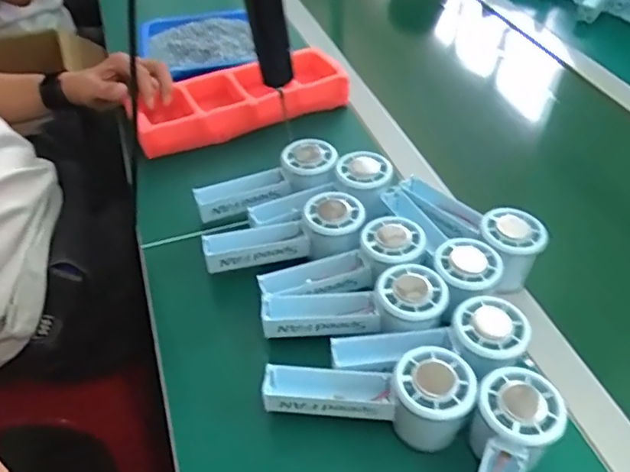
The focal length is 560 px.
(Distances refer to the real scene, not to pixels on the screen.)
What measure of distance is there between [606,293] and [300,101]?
0.67 meters

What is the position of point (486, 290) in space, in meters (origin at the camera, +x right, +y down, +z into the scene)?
(0.142, 0.045, 0.465)

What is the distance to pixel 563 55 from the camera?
1.06 meters

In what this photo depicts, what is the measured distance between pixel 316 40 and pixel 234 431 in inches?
27.34

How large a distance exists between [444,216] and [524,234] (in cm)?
8.4

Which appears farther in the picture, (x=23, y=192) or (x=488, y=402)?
(x=23, y=192)

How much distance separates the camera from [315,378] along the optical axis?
1.436 ft

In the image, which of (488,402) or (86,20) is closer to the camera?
(488,402)

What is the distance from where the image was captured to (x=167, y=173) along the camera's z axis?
653mm

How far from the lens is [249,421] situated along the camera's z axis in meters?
0.51

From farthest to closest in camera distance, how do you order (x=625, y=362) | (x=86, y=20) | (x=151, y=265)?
(x=86, y=20) → (x=625, y=362) → (x=151, y=265)

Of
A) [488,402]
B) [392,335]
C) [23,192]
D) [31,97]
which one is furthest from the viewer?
[31,97]

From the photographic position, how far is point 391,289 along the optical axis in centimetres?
46.3

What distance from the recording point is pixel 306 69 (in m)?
0.75

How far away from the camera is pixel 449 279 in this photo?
46.7 centimetres

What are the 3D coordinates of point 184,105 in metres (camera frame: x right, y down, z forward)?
(-0.167, -0.167, 0.720)

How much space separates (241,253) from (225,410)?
0.484 feet

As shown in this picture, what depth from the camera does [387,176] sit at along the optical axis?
22.31 inches

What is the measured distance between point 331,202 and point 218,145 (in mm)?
235

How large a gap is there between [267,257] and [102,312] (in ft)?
0.89

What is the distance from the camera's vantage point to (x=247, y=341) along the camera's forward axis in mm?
524

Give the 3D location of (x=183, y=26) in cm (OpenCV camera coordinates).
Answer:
(-21.2, -33.7, 90.4)

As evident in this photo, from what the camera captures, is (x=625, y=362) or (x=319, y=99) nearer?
(x=319, y=99)
